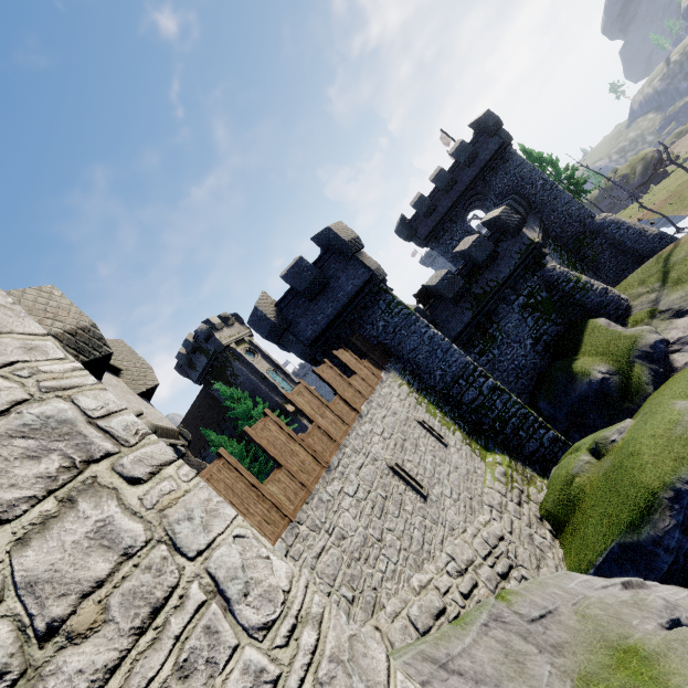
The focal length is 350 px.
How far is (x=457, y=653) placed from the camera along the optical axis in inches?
185

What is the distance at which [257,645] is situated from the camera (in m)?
2.05

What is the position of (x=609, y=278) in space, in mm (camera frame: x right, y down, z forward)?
(19508, -4808, 26209)

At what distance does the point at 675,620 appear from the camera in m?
5.97

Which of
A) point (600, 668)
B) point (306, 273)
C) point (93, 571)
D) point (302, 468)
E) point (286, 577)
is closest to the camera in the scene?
point (93, 571)

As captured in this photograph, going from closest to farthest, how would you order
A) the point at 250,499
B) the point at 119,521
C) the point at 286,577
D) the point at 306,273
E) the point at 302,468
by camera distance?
the point at 119,521
the point at 286,577
the point at 250,499
the point at 302,468
the point at 306,273

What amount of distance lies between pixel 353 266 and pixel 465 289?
27.9ft

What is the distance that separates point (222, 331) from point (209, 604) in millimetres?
42436

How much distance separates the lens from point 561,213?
29223 mm

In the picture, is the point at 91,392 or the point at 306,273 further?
the point at 306,273

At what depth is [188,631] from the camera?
1906 mm

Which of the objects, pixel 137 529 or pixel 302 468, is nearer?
pixel 137 529

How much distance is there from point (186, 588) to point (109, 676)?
18.2 inches

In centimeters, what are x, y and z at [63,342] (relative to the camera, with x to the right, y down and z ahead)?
(-493, -2, 616)

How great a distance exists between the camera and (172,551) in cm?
213

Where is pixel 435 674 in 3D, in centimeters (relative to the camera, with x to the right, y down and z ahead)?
(112, 402, 434)

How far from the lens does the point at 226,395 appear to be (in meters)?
34.9

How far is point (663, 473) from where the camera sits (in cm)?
1028

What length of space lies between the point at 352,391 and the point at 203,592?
35.0ft

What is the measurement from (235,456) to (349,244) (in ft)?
88.5

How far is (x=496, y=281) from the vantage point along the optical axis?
22.6 meters

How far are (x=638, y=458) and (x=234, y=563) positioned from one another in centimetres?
1353

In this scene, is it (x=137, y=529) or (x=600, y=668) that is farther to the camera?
(x=600, y=668)
